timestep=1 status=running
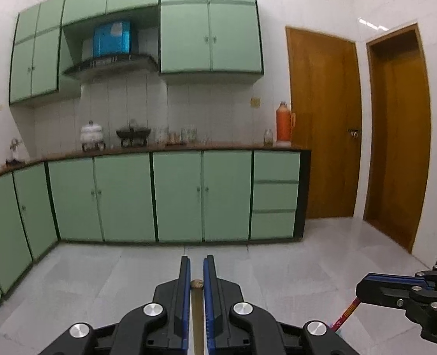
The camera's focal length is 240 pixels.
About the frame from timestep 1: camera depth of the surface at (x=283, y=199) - 1.79 metres
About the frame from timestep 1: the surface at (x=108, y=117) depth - 2.09 metres
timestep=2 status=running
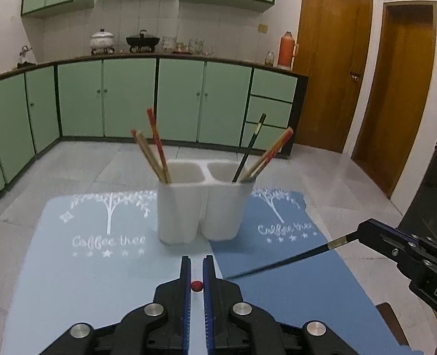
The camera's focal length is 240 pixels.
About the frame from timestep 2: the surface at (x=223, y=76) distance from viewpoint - 1.74 metres
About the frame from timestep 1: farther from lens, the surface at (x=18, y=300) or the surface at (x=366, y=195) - The surface at (x=366, y=195)
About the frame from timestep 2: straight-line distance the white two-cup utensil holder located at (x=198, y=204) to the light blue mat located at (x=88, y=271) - 0.20 metres
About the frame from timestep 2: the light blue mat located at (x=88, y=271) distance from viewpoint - 0.30 metres
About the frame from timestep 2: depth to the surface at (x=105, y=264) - 0.32 metres
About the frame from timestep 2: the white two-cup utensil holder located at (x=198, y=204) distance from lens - 0.36 metres
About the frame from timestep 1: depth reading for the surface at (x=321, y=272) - 1.44 metres
